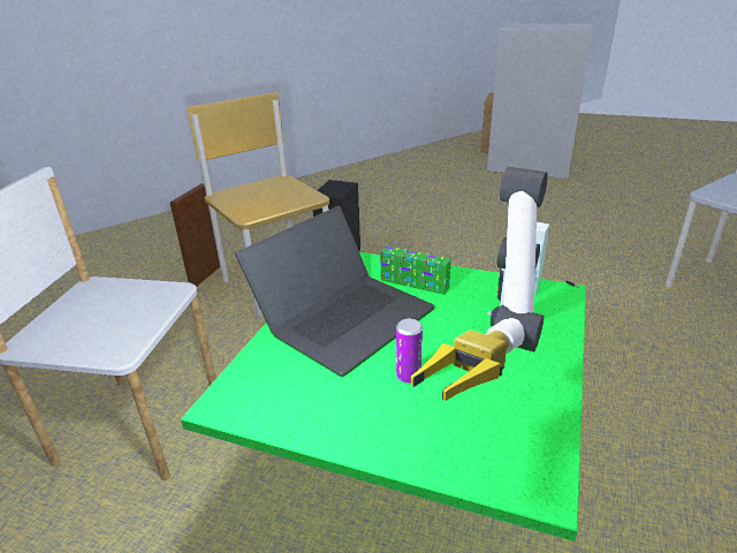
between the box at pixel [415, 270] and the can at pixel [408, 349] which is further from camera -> the box
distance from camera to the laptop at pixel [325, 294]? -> 4.5 feet
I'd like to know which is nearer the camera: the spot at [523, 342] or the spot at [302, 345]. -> the spot at [523, 342]
